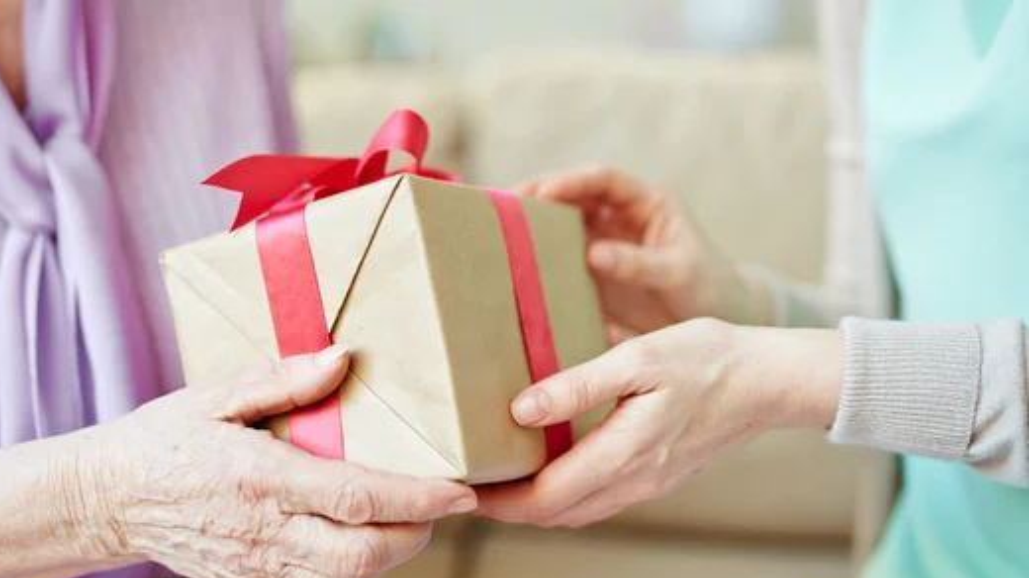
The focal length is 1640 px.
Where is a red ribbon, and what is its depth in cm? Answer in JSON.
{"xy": [299, 274], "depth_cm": 72.5}
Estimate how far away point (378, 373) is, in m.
0.718
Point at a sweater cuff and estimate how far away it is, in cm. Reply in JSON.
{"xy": [909, 386], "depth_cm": 78.0}
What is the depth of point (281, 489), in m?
0.718
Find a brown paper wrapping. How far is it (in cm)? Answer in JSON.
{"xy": [404, 323], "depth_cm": 71.0}
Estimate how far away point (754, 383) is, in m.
0.785
